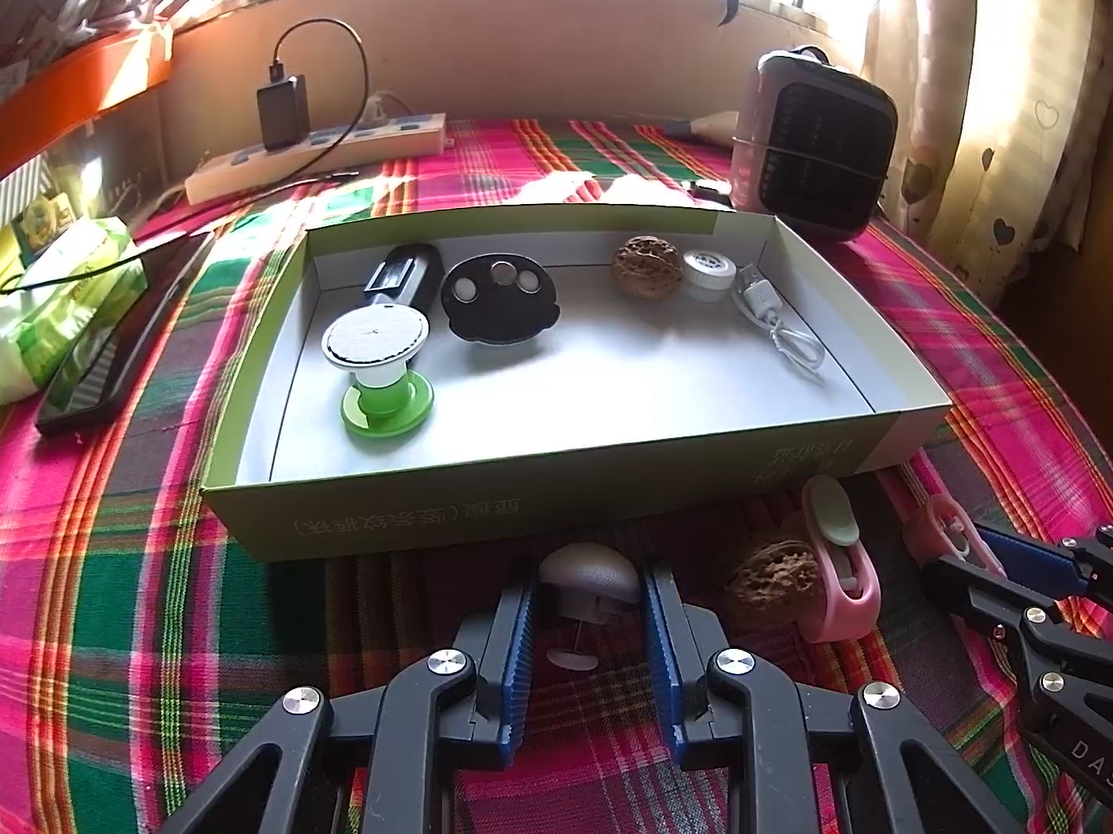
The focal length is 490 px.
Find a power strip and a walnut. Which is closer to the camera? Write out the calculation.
Power strip: at (406, 135), depth ~ 32.7 cm
Walnut: at (647, 264), depth ~ 20.1 cm
Comparison: 20.1 < 32.7
Closer to the camera: walnut
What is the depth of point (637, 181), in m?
0.34
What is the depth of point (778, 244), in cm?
23.3
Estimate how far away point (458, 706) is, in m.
0.07
